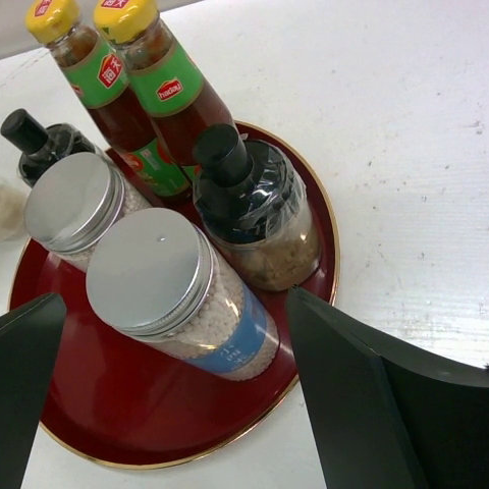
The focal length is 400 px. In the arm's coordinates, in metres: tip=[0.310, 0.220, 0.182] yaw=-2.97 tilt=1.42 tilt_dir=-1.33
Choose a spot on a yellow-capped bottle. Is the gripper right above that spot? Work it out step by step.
Yellow-capped bottle: at (181, 104)
Where the gripper would land: (186, 309)
Offset right in the picture: about -0.007 m
Offset up in the picture: about 0.134 m
Picture right, in the arm's axes = (cos(yaw), sin(yaw)) = (cos(-2.97), sin(-2.97)) = (-0.985, -0.171)
Picture up, in the arm's axes = (-sin(yaw), cos(yaw)) = (0.171, -0.985)
Move = offset right * picture right + offset up * picture up = -0.007 * (-0.985, -0.171) + 0.134 * (0.171, -0.985) = (0.030, -0.131) m
Goal = tip + move = (0.310, 0.220) + (0.030, -0.131) = (0.340, 0.089) m
Distance to move = sqrt(0.030^2 + (-0.131)^2) = 0.134 m
Lined up (within 0.02 m)? 0.134 >= 0.02, so no
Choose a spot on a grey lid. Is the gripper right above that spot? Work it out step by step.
Grey lid: at (150, 267)
Where the gripper would land: (186, 309)
Offset right in the picture: about -0.015 m
Offset up in the picture: about 0.021 m
Picture right, in the arm's axes = (cos(yaw), sin(yaw)) = (cos(-2.97), sin(-2.97)) = (-0.985, -0.171)
Picture up, in the arm's axes = (-sin(yaw), cos(yaw)) = (0.171, -0.985)
Move = offset right * picture right + offset up * picture up = -0.015 * (-0.985, -0.171) + 0.021 * (0.171, -0.985) = (0.018, -0.018) m
Goal = tip + move = (0.310, 0.220) + (0.018, -0.018) = (0.328, 0.202) m
Distance to move = sqrt(0.018^2 + (-0.018)^2) = 0.025 m
Lined up (within 0.02 m)? 0.025 >= 0.02, so no
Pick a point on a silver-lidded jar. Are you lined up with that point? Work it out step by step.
Silver-lidded jar: at (159, 284)
Where the gripper would land: (186, 309)
Offset right in the picture: about -0.011 m
Offset up in the picture: about 0.012 m
Picture right, in the arm's axes = (cos(yaw), sin(yaw)) = (cos(-2.97), sin(-2.97)) = (-0.985, -0.171)
Picture up, in the arm's axes = (-sin(yaw), cos(yaw)) = (0.171, -0.985)
Move = offset right * picture right + offset up * picture up = -0.011 * (-0.985, -0.171) + 0.012 * (0.171, -0.985) = (0.013, -0.010) m
Goal = tip + move = (0.310, 0.220) + (0.013, -0.010) = (0.323, 0.210) m
Distance to move = sqrt(0.013^2 + (-0.010)^2) = 0.016 m
Lined up (within 0.02 m)? 0.016 < 0.02, so yes
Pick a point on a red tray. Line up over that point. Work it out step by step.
Red tray: at (127, 406)
Where the gripper would land: (186, 309)
Offset right in the picture: about -0.119 m
Offset up in the picture: about -0.008 m
Picture right, in the arm's axes = (cos(yaw), sin(yaw)) = (cos(-2.97), sin(-2.97)) = (-0.985, -0.171)
Picture up, in the arm's axes = (-sin(yaw), cos(yaw)) = (0.171, -0.985)
Move = offset right * picture right + offset up * picture up = -0.119 * (-0.985, -0.171) + (-0.008) * (0.171, -0.985) = (0.116, 0.028) m
Goal = tip + move = (0.310, 0.220) + (0.116, 0.028) = (0.426, 0.248) m
Distance to move = sqrt(0.116^2 + 0.028^2) = 0.119 m
Lined up to begin with (within 0.02 m)? 0.119 >= 0.02, so no
